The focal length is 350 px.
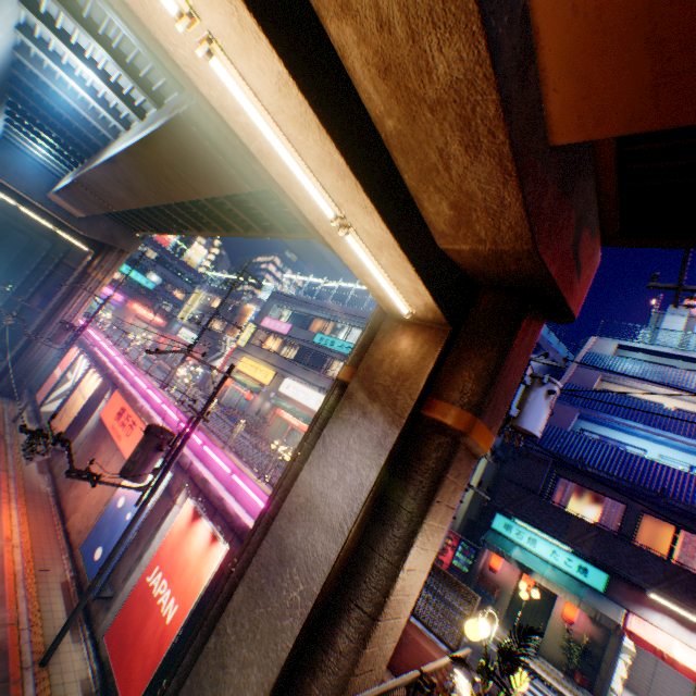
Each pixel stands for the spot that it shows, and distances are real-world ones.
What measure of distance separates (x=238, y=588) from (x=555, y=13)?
8704 mm

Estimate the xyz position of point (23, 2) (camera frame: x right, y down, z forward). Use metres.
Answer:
(-8.23, -8.76, 8.83)

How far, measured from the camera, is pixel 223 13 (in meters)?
2.98

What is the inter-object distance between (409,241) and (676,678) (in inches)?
916

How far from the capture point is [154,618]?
9.52 m

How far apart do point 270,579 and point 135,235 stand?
3074 cm

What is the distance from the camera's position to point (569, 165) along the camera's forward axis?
4629 mm

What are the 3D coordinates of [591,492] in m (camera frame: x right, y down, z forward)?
(10.78, 6.39, 15.44)

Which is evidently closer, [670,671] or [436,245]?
[436,245]

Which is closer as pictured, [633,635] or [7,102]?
[633,635]

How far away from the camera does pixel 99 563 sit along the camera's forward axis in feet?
39.3

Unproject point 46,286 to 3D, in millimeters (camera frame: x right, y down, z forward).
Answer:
(-31679, -6450, 36531)

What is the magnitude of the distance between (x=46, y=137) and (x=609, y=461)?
1235 inches

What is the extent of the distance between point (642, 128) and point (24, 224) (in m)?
61.9

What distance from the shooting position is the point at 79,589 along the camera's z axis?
12.9 metres

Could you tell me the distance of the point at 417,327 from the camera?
6.80 metres

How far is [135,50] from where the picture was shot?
862 cm

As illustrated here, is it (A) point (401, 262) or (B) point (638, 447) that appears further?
(B) point (638, 447)

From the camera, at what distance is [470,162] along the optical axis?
3.81 meters

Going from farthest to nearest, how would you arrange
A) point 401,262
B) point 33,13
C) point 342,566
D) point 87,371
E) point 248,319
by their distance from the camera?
1. point 248,319
2. point 87,371
3. point 33,13
4. point 342,566
5. point 401,262

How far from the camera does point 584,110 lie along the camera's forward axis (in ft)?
11.8

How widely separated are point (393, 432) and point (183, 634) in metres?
9.11

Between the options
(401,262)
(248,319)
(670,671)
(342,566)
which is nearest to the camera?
(401,262)
